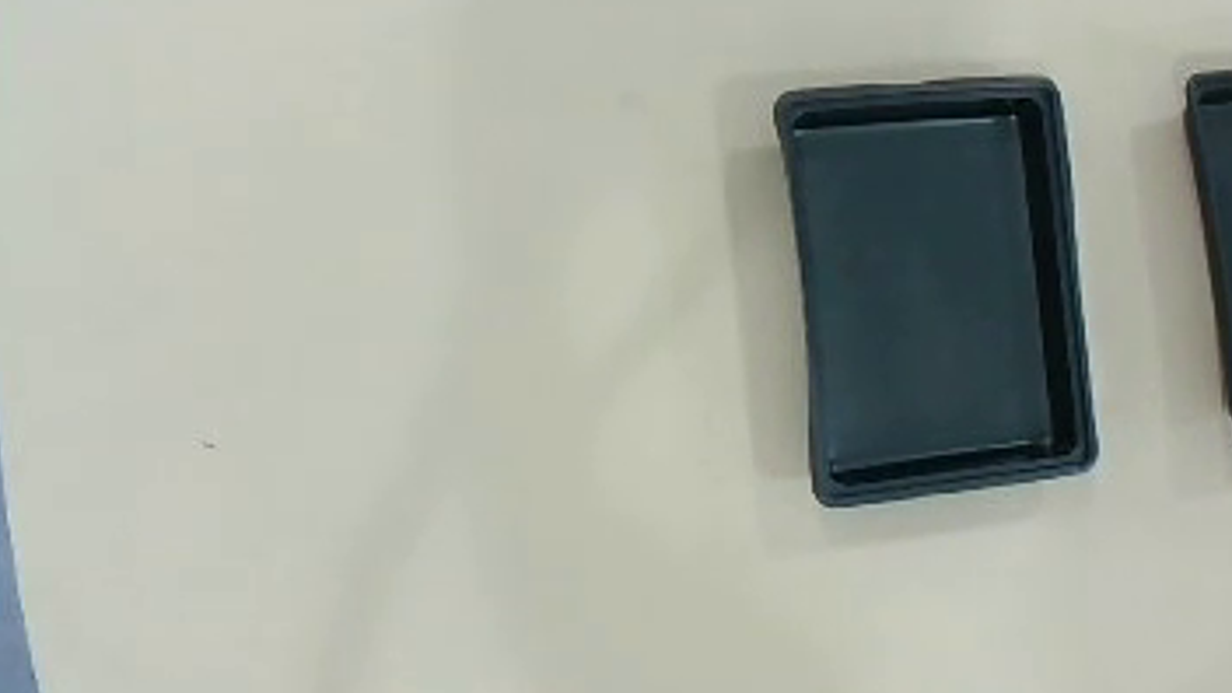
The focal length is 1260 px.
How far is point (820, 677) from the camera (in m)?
0.606
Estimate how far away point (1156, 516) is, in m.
0.626
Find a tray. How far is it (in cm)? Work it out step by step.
Position in the image: (929, 187)
Endpoints: (917, 84), (955, 488)
Size in the image = √((955 - 917)² + (488 - 84)²) = 406 px
Physical size ≈ 18.9 cm
Distance from the camera = focal length · physical size / size in the image = 1260 · 18.9 / 406 = 58.7 cm
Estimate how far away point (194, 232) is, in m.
0.552
